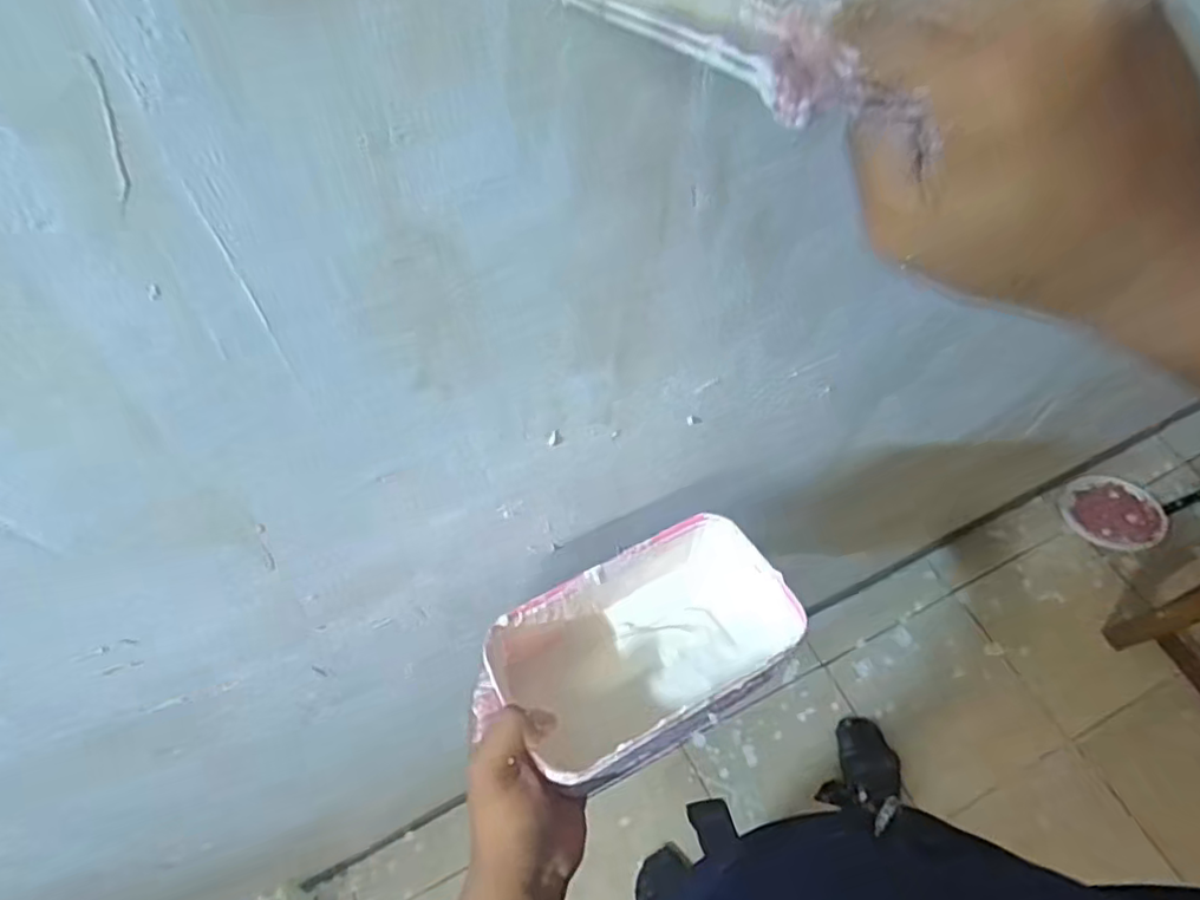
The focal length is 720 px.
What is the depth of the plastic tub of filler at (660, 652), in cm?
47.6
